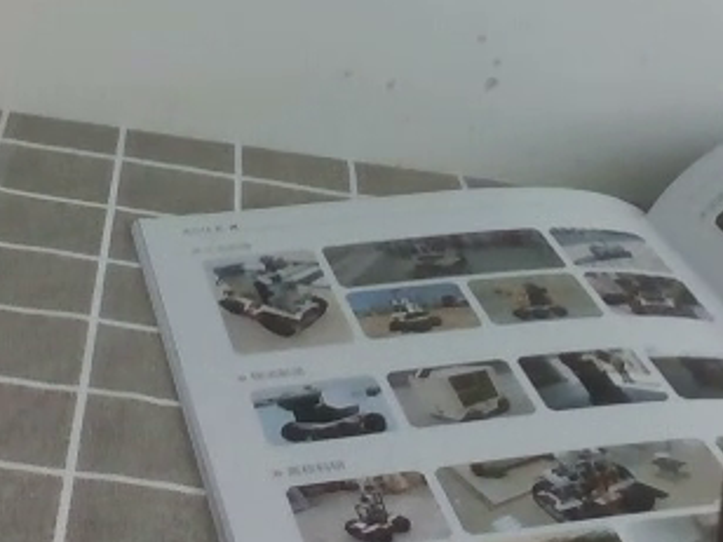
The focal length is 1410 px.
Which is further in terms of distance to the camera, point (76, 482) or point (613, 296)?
point (613, 296)

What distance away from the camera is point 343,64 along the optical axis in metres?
0.577

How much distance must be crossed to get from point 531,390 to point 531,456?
0.033 metres

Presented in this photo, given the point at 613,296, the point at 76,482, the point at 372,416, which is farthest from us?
the point at 613,296

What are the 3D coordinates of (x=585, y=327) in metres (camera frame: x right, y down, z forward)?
(0.076, 0.019, 0.488)

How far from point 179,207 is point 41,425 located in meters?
0.149

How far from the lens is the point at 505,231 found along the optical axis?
54.2 cm

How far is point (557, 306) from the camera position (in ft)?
1.636

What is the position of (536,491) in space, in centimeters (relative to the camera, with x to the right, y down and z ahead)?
(4.9, 6.2, 40.9)

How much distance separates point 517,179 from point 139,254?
0.194 m

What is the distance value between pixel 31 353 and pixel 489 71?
0.794 feet

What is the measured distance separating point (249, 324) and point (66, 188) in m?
0.108

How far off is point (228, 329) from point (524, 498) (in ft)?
0.381

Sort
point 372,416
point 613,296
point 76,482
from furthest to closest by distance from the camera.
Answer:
point 613,296
point 372,416
point 76,482

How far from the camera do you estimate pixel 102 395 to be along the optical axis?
1.401 ft

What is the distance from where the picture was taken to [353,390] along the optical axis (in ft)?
1.455

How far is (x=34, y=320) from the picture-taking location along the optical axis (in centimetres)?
45.3

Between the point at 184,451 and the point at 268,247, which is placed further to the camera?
the point at 268,247

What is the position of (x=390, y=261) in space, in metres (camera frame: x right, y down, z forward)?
(0.011, -0.003, 0.515)

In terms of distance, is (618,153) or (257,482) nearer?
(257,482)

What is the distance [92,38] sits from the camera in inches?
21.93

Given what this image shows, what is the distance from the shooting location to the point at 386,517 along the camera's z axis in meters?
0.394

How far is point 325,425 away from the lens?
16.82 inches
